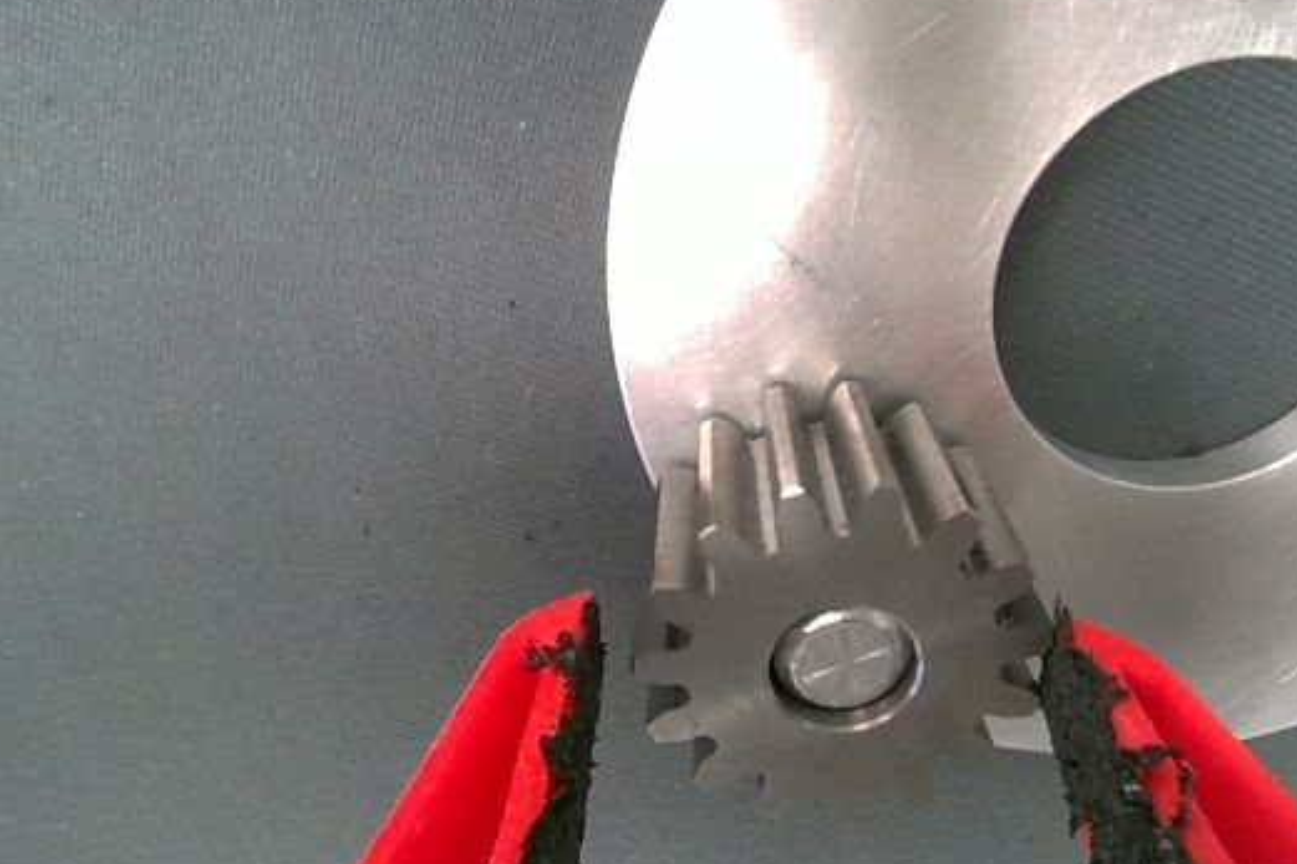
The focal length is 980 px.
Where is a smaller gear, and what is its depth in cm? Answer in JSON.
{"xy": [832, 603], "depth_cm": 9.1}
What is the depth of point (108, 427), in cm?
12.3
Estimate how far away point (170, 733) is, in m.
0.144
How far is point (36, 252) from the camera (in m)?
0.114
